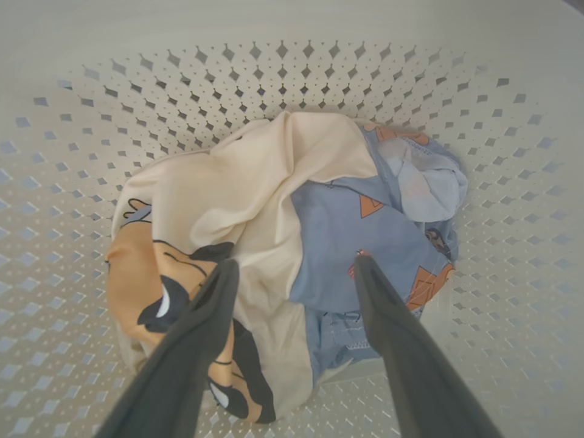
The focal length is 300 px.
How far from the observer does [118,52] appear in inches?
4.69

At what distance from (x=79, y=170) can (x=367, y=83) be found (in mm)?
168

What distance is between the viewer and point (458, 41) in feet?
0.403

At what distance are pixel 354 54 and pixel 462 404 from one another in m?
0.139

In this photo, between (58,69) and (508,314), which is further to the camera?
(508,314)

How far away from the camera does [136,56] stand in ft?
0.406

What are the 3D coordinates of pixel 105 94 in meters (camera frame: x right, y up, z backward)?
(-0.088, 0.059, -0.140)

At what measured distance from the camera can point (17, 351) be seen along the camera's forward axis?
0.139 m

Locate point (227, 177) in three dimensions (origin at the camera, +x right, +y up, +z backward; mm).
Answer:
(-38, 24, -177)

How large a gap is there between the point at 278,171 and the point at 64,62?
104 millimetres

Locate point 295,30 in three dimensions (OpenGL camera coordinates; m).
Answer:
(0.002, 0.078, -0.121)

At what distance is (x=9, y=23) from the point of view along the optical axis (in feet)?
0.319

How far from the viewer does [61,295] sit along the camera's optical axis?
0.168 metres

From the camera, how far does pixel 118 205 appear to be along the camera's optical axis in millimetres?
197

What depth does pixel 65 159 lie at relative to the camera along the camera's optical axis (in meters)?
0.160

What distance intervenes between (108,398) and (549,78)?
291 mm

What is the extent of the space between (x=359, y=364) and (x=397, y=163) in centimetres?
14.7

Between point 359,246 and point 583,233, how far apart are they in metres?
0.109

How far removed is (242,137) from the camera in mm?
185

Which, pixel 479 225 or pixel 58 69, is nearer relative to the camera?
pixel 58 69
